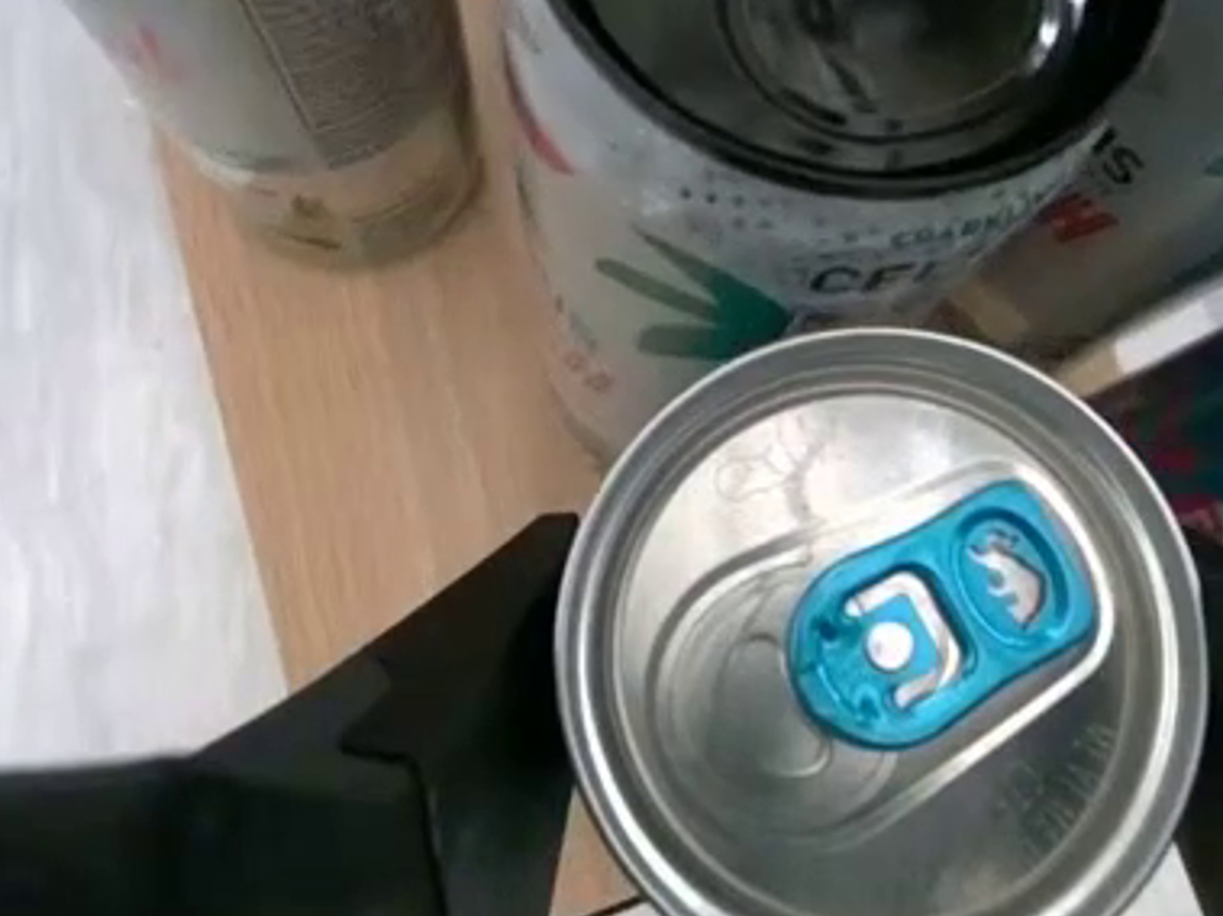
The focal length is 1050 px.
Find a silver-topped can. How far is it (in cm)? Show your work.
Pixel: (879, 649)
Edge pixels: (556, 656), (1202, 656)
Size in pixels = 1202 − 556 = 646 px
Actual size ≈ 5.1 cm
Distance = focal length × actual size ÷ size in pixels = 1050 × 5.1 ÷ 646 = 8.3 cm
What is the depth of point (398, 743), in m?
0.063
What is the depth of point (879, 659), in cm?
8.3
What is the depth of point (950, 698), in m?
0.082
